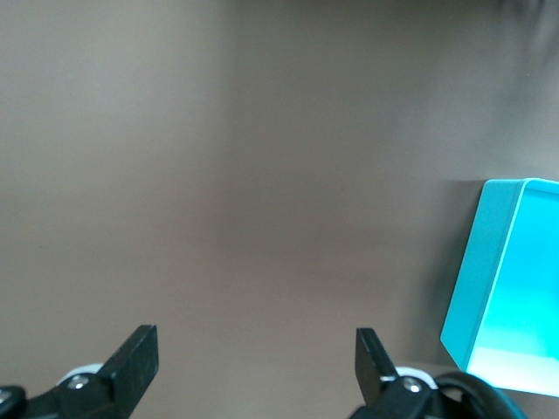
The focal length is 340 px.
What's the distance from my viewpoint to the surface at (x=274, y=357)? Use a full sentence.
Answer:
By my estimate, the surface at (x=274, y=357) is 60.1 centimeters from the camera.
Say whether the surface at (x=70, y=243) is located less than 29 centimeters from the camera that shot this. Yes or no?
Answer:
no
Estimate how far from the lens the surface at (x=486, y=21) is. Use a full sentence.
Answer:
Seen from the camera, the surface at (x=486, y=21) lies at a depth of 51.5 centimeters.
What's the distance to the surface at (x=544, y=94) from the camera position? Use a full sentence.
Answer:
The depth of the surface at (x=544, y=94) is 53.7 centimeters.
